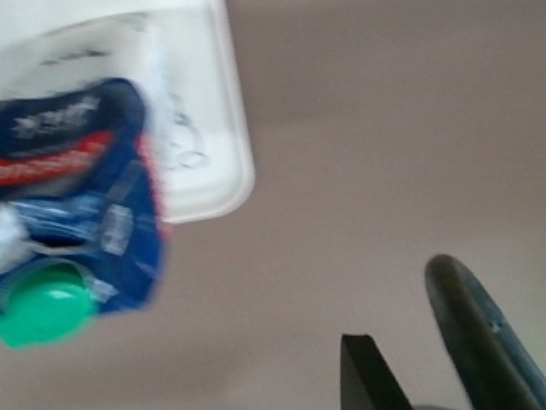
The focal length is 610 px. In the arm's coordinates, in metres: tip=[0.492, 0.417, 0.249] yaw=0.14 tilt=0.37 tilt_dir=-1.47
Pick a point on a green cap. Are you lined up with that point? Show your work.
Green cap: at (49, 306)
Spot straight below the gripper: (184, 31)
Gap right in the image ~ -0.039 m
Gap up in the image ~ -0.017 m
Image right, in the arm's axes = (cos(yaw), sin(yaw)) = (cos(0.14), sin(0.14)) = (0.990, 0.140)
Image up, in the arm's axes = (-sin(yaw), cos(yaw)) = (-0.140, 0.990)
Move = gap right * image right + gap up * image up = -0.039 * (0.990, 0.140) + (-0.017) * (-0.140, 0.990) = (-0.036, -0.022) m
Goal = tip + move = (0.492, 0.417) + (-0.036, -0.022) = (0.456, 0.395) m
Distance to move = sqrt((-0.036)**2 + (-0.022)**2) = 0.042 m
Lined up (within 0.02 m)? 0.042 >= 0.02, so no
